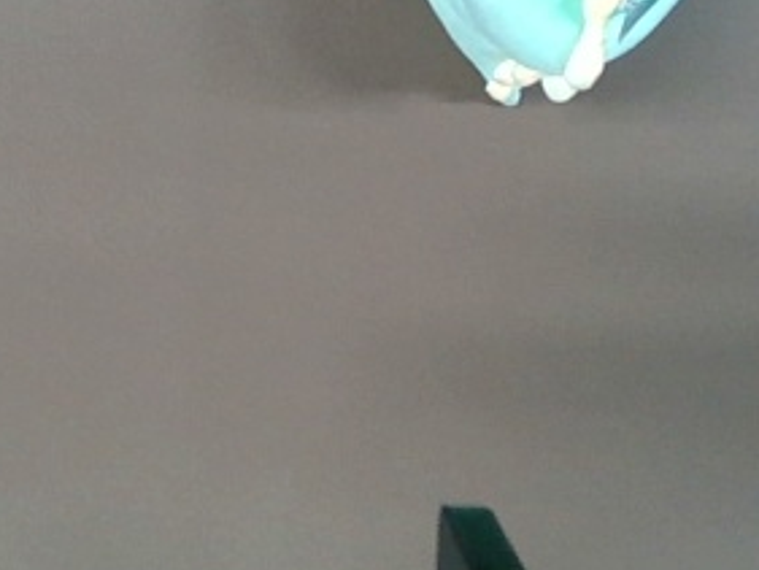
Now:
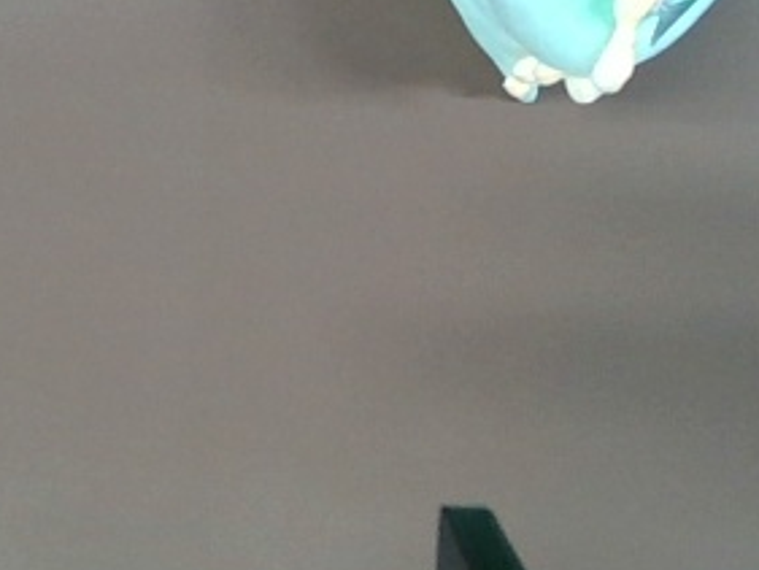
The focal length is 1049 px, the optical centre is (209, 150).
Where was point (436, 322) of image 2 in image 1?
[428, 324]
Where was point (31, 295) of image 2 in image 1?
[31, 307]
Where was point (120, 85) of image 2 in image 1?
[114, 99]
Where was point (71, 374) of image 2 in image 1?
[72, 384]
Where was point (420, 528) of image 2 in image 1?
[421, 533]
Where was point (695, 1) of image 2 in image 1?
out of view
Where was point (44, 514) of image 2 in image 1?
[49, 524]
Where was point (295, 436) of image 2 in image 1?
[294, 440]
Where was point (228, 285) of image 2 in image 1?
[224, 292]
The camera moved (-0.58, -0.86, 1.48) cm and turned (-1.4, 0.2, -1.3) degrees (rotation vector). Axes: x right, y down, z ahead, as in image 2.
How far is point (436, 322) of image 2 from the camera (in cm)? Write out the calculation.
In image 1: (428, 324)
Lens distortion: small
Without the rotation = (428, 324) rotated by (1.4, -0.2, 1.3) degrees = (420, 303)
Parallax in y = 303 − 322 = -19 px
Pixels from centre = 303 − 150 = 153 px
Depth = (focal length × move down − pixels from centre × move ahead) / parallax = (1049 × (-0.86) − 153 × 1.48) / (-19) = (-902.14 − 226.44) / (-19) = -1128.58 / (-19) = 59.4 cm
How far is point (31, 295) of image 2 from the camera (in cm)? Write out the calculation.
In image 1: (31, 307)
Lens distortion: small
Without the rotation = (31, 307) rotated by (1.4, -0.2, 1.3) degrees = (25, 277)
Parallax in y = 277 − 295 = -18 px
Pixels from centre = 277 − 150 = 127 px
Depth = (focal length × move down − pixels from centre × move ahead) / parallax = (1049 × (-0.86) − 127 × 1.48) / (-18) = (-902.14 − 187.96) / (-18) = -1090.1 / (-18) = 60.6 cm
